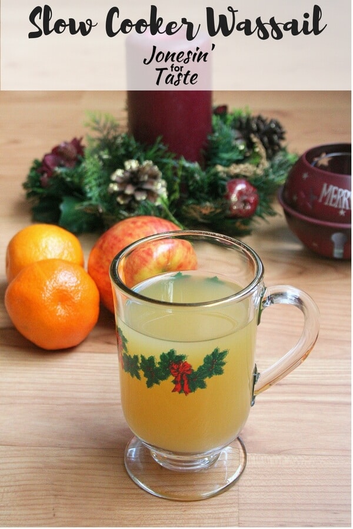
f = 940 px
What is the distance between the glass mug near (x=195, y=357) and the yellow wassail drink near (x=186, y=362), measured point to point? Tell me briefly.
Somewhere around 0.6cm.
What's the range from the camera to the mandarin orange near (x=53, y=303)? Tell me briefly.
Roughly 64.6cm.
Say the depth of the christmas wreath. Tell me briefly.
Roughly 79.8cm from the viewpoint.
